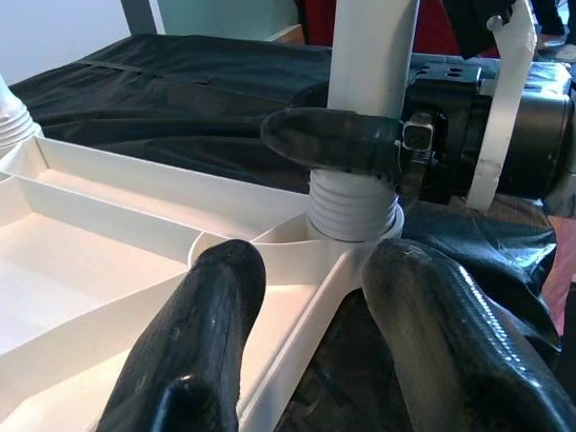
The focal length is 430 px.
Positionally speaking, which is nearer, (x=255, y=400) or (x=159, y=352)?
(x=159, y=352)

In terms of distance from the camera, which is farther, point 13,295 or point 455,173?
point 13,295

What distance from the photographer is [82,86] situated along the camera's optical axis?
63.3 centimetres

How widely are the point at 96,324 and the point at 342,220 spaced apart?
0.141 metres

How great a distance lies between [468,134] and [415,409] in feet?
0.439

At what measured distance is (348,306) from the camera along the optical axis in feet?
0.839

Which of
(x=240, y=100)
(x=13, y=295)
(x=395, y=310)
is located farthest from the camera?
(x=240, y=100)

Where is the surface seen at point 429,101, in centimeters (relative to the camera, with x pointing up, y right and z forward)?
(4.8, 5.9, 18.1)

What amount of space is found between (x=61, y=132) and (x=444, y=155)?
0.462 meters

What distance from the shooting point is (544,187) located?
180 millimetres

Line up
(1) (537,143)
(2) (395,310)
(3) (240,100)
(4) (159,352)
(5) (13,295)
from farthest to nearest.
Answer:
(3) (240,100)
(5) (13,295)
(1) (537,143)
(2) (395,310)
(4) (159,352)

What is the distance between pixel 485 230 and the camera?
0.305m

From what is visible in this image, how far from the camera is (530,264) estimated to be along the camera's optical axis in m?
0.277

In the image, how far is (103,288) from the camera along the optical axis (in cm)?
27.9

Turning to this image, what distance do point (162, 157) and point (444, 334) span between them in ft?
1.311

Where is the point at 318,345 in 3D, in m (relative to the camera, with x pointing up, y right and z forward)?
(-0.072, 0.017, 0.240)

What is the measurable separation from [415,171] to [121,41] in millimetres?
790

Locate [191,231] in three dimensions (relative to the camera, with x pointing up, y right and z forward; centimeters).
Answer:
(-1.0, -6.3, 27.7)

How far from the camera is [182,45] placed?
0.743m

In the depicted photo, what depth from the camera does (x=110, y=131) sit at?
0.489m

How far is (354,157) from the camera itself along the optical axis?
0.189 metres

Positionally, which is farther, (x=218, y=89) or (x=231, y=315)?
(x=218, y=89)

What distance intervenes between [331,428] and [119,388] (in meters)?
0.172
